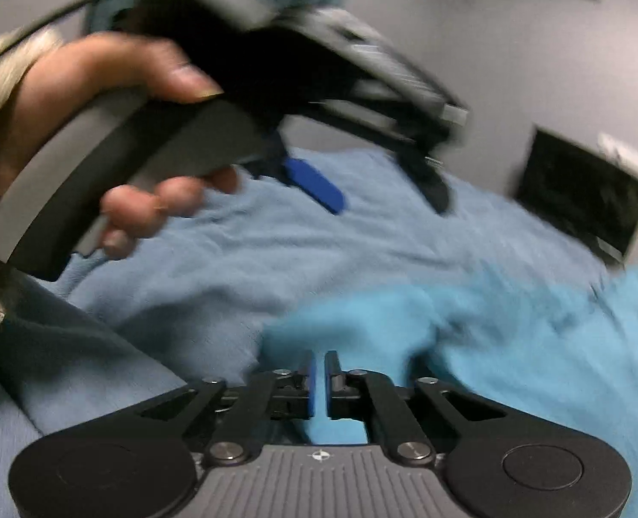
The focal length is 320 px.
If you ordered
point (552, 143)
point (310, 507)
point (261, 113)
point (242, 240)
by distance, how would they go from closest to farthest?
1. point (310, 507)
2. point (261, 113)
3. point (242, 240)
4. point (552, 143)

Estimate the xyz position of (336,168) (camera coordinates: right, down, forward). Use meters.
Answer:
(0.044, -0.224, 0.768)

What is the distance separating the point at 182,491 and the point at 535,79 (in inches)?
98.18

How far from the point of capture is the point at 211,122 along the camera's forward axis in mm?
131

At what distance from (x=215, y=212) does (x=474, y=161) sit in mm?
2194

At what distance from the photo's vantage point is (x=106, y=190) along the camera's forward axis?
0.11 m

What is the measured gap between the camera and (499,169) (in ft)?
6.38

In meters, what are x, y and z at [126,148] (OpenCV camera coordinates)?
(-0.084, -0.049, 0.115)

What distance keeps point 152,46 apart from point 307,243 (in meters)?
0.32

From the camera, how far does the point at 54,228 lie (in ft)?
0.33

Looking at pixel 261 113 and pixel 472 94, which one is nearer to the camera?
pixel 261 113

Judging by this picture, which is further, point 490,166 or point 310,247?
point 490,166

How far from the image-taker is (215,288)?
28.3cm

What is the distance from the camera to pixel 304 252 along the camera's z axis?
386 mm

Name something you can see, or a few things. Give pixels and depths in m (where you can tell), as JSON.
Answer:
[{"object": "bed cover", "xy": [276, 257], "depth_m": 0.359}, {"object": "garment", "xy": [532, 347]}]

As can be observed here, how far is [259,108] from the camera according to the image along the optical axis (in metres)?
0.14

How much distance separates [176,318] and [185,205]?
15.0 cm

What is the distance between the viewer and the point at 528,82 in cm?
160.7
